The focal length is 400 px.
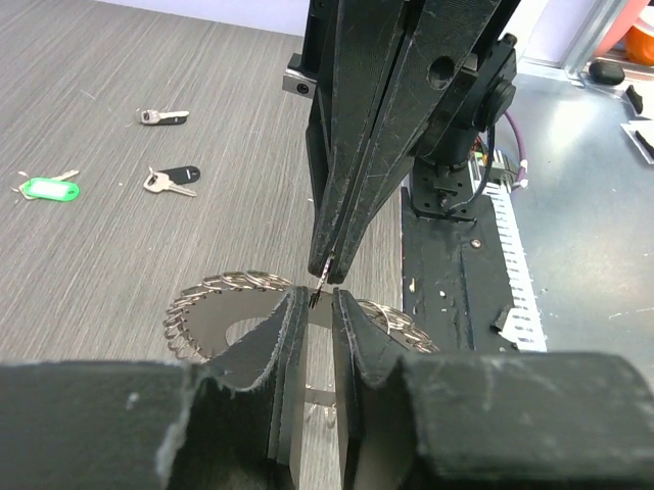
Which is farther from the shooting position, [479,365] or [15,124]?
[15,124]

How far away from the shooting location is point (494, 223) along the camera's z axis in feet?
1.406

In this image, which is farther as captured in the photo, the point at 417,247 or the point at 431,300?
the point at 417,247

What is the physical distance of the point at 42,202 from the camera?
1.226 ft

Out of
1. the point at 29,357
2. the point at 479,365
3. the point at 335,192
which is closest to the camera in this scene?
the point at 479,365

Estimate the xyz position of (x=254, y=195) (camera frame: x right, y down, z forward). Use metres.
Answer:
(-0.075, -0.053, 0.412)

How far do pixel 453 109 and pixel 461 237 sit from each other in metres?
0.261

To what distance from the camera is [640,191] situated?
494mm

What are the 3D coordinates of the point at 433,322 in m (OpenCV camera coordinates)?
(0.092, 0.065, 0.349)

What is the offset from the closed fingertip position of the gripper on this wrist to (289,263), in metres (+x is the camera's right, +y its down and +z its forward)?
(-0.031, -0.003, 0.217)

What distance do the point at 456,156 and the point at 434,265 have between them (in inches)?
5.46

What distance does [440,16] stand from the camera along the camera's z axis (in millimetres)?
117

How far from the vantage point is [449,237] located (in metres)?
0.410

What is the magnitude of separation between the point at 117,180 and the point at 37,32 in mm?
323

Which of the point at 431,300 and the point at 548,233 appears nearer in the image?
the point at 431,300

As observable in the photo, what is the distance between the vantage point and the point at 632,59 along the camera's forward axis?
26.35 inches

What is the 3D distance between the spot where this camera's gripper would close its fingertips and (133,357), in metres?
0.216

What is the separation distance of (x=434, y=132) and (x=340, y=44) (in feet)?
0.236

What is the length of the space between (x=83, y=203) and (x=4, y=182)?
0.081 metres

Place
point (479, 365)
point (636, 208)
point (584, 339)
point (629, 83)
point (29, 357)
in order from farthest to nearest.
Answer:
point (629, 83), point (636, 208), point (584, 339), point (29, 357), point (479, 365)

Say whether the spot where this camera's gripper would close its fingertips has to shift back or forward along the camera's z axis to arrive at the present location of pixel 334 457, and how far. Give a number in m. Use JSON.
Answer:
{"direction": "forward", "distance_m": 0.125}

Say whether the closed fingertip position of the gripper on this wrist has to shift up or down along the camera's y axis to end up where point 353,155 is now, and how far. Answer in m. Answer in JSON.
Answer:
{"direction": "up", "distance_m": 0.049}

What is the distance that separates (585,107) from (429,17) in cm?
61.8

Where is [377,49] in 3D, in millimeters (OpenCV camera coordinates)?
(15, -61, 123)

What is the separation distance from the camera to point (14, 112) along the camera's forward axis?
441 mm

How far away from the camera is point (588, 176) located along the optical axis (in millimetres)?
498

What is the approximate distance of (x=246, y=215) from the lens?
39.5 centimetres
